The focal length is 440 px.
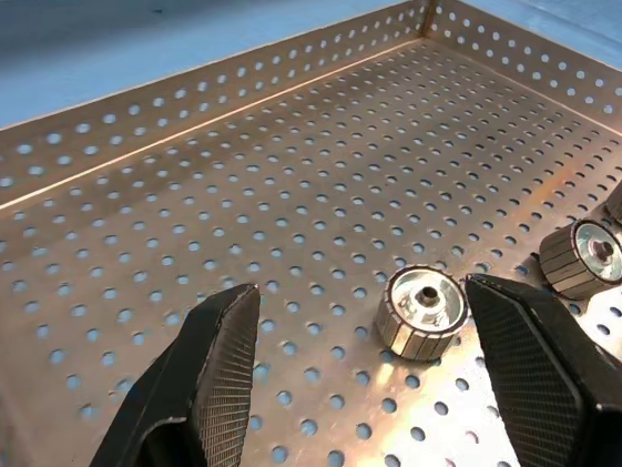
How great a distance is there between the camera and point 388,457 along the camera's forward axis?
16.4 cm

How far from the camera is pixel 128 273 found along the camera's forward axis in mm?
203

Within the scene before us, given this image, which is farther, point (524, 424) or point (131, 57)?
point (131, 57)

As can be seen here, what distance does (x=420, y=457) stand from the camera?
16.4 centimetres

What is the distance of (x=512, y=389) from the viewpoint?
82mm

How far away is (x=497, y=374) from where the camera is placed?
0.090 m

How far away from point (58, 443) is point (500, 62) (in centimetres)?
37.0

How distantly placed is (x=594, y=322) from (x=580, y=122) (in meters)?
0.174

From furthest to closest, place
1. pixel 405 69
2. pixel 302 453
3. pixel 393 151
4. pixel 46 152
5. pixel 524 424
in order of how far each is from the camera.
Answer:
pixel 405 69 > pixel 393 151 > pixel 46 152 > pixel 302 453 > pixel 524 424

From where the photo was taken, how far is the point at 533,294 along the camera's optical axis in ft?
0.271

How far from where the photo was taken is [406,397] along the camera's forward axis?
0.582ft

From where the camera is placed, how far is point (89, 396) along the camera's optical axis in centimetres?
16.6

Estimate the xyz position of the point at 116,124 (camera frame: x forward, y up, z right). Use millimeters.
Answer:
(239, 59, -105)

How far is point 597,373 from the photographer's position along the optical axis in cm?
6.3

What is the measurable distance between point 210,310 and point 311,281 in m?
0.127

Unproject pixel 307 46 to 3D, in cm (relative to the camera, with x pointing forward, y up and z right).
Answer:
(30.1, 12.9, -0.2)

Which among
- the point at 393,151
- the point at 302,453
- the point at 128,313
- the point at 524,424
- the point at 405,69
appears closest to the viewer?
the point at 524,424

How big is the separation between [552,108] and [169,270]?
29.6cm

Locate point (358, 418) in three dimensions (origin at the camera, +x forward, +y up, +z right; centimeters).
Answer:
(17.1, -7.3, 1.9)

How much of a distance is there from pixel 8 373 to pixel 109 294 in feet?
0.151

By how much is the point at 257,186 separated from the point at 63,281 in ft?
0.344

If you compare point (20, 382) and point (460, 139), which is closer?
point (20, 382)

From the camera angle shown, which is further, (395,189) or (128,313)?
(395,189)
